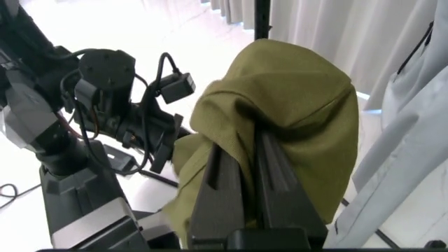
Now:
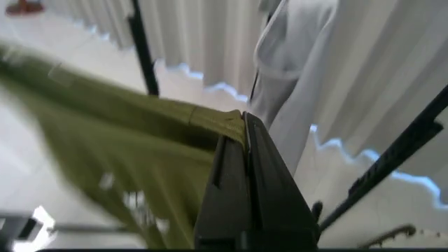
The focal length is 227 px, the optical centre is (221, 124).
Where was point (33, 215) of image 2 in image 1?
[134, 157]
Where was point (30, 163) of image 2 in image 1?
hidden
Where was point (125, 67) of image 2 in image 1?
[230, 41]
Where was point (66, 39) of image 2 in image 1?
[184, 11]
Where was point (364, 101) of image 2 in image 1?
out of view
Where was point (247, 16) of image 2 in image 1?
out of view
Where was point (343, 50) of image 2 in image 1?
out of view
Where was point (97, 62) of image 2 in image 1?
[206, 34]
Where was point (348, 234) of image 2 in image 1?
out of view
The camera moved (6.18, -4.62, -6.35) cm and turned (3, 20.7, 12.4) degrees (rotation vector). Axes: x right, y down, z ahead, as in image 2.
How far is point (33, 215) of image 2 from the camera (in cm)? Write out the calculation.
Same point in image 1: (134, 157)
Lens distortion: small
Corrected for the turn = (134, 157) rotated by (-3, -20.7, -12.4) degrees = (32, 212)
Shift in y = 212 − 215 = -3 px, too small to triangulate
Estimated depth ≈ 94.2 cm
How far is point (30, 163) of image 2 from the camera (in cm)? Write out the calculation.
Same point in image 1: hidden, so can't triangulate
Estimated depth ≈ 111.8 cm
